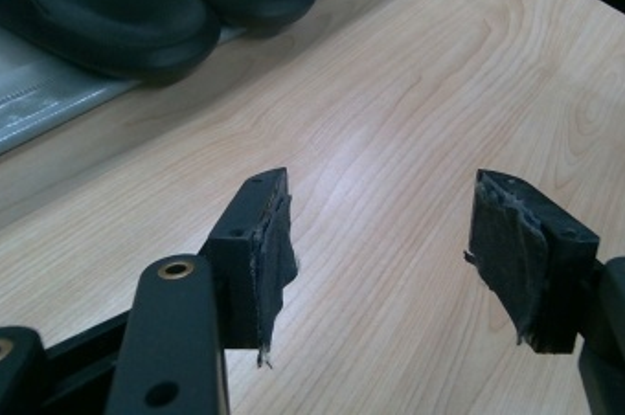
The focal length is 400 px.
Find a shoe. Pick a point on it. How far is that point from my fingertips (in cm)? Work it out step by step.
Where the fingertips would meet: pixel (376, 221), depth ~ 11.4 cm
Shoe: pixel (129, 24), depth ~ 21.7 cm
Forward = object depth - fingertip depth = 21.7 - 11.4 = 10.3 cm
Right of the fingertips ~ -12.6 cm
Down from the fingertips ~ -10.1 cm
Total distance = sqrt(forward**2 + right**2 + down**2) = sqrt(10.3**2 + (-12.6)**2 + (-10.1)**2) = 19.2 cm
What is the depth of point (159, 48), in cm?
21.7
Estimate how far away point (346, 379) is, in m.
0.18
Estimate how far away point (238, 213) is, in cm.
8.3
